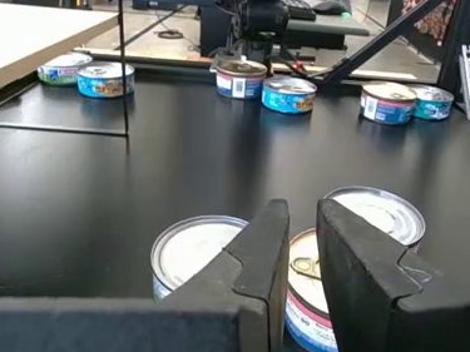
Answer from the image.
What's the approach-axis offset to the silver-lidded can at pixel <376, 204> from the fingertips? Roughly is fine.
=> Approximately 22 cm
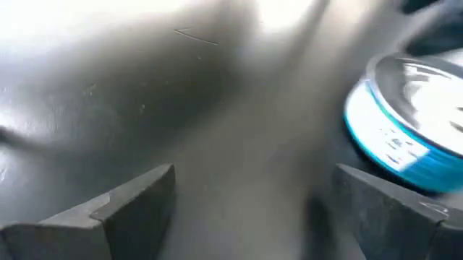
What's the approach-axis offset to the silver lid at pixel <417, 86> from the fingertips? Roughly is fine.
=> Approximately 3 cm
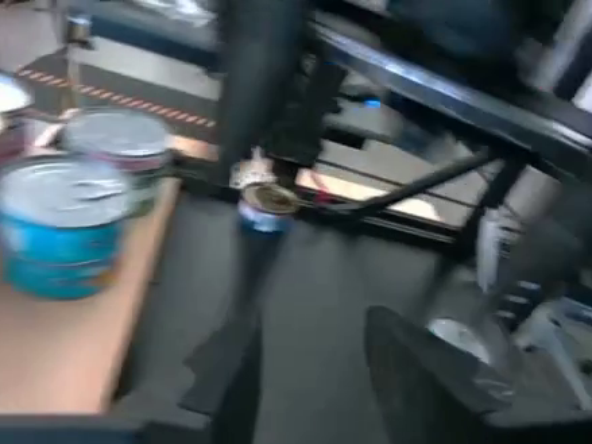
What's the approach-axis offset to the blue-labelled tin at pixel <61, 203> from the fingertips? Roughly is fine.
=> Approximately 17 cm
